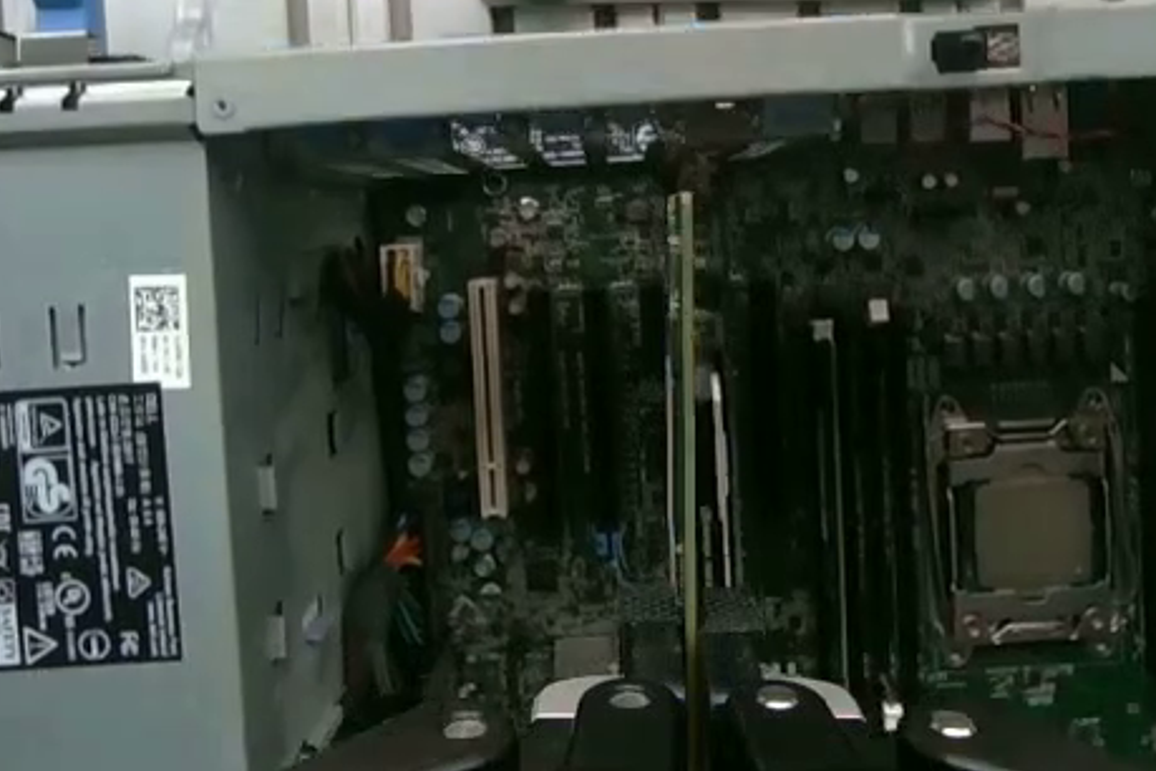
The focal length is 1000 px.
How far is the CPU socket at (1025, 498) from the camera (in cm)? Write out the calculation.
Real size ≈ 8.4 cm
Edge pixels: (1021, 418), (1033, 642)
Size in pixels = √((1033 - 1021)² + (642 - 418)²) = 224 px
Distance from the camera = focal length · real size / size in pixels = 1000 · 8.4 / 224 = 37.5 cm
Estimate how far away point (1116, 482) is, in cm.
37.0
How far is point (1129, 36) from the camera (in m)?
0.220
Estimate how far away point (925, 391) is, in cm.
37.2
